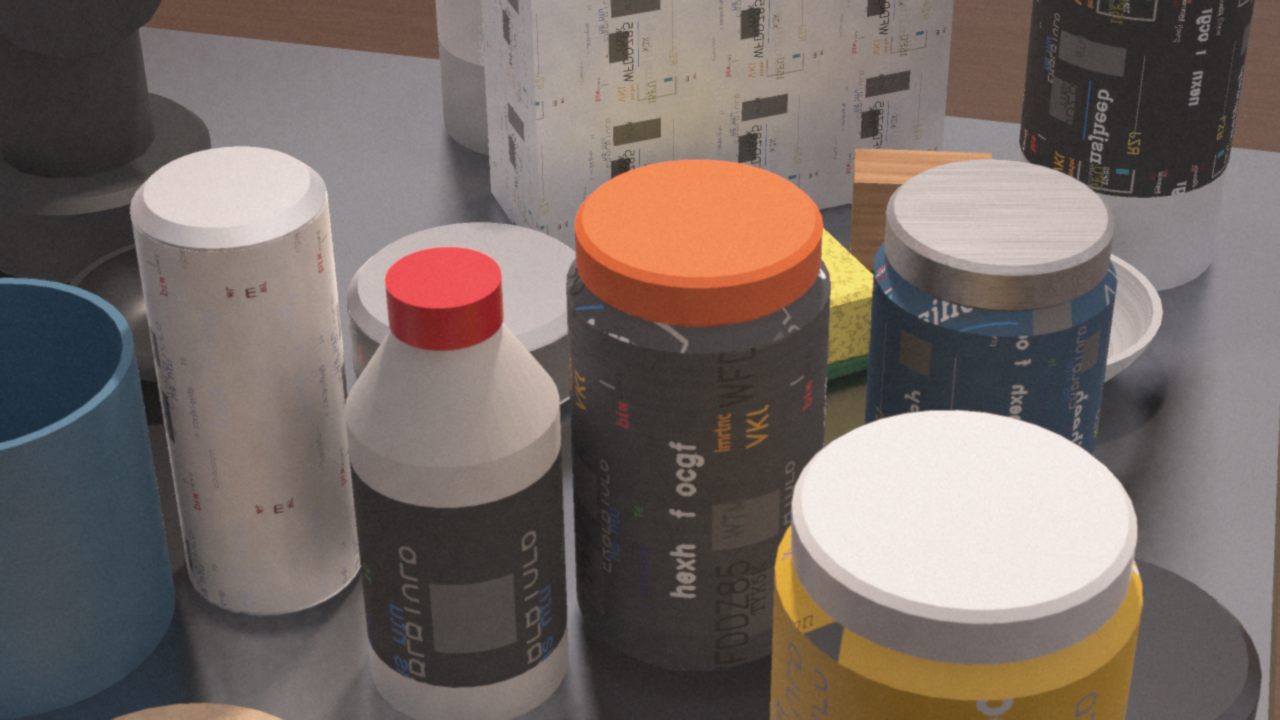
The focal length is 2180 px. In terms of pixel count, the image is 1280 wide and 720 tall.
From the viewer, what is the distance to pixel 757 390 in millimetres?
569

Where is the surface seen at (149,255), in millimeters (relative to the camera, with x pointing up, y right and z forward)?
(28, -131, 584)

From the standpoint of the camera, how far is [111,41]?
2.520ft

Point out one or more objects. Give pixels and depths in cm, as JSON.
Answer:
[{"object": "jar", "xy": [692, 403], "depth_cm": 56.8}]

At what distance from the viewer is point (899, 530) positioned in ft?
1.526

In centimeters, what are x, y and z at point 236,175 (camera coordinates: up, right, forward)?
(5.1, -11.1, 59.8)

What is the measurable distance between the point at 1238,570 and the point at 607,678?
0.645ft

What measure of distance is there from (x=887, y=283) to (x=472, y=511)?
14.0cm

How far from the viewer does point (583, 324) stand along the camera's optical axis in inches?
22.63

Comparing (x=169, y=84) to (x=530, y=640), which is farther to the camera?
(x=169, y=84)

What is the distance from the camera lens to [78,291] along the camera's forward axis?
2.068 ft

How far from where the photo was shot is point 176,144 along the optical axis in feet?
2.699

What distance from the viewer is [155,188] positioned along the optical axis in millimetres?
592

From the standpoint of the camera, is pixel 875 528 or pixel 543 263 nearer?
pixel 875 528

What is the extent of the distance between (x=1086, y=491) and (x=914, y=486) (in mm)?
37

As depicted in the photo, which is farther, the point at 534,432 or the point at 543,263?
the point at 543,263

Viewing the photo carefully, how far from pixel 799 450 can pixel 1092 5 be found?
23.5cm

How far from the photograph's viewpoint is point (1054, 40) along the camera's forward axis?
75.9 cm
